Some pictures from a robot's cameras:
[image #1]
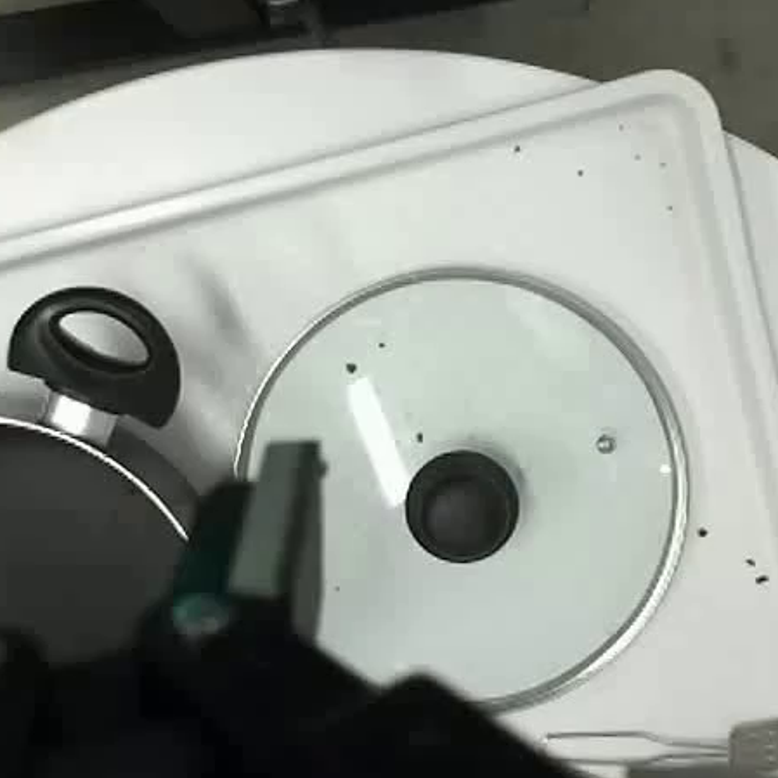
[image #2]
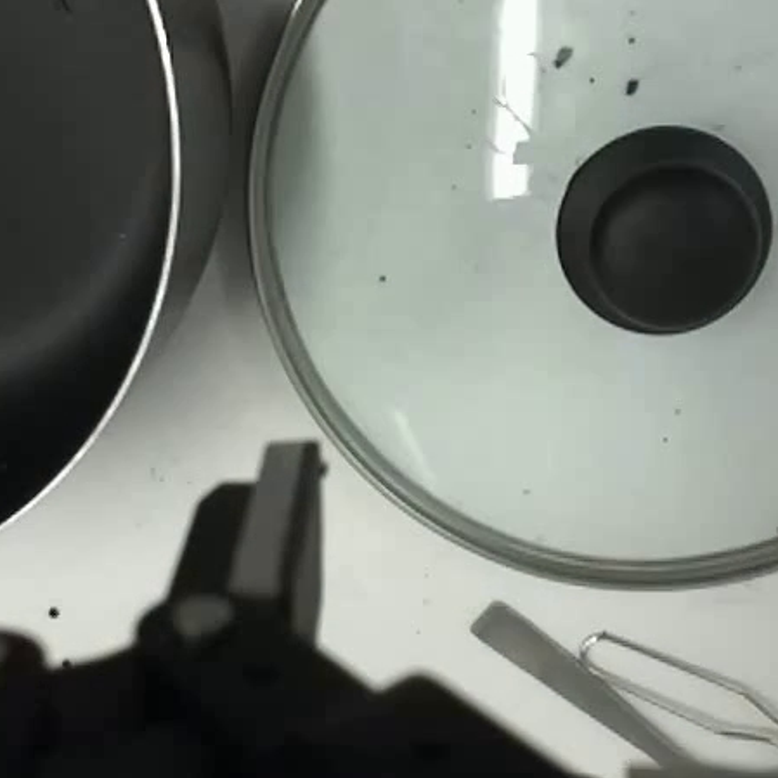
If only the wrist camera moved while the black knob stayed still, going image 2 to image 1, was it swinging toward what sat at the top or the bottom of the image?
the top
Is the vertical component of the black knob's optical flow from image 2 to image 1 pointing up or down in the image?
down
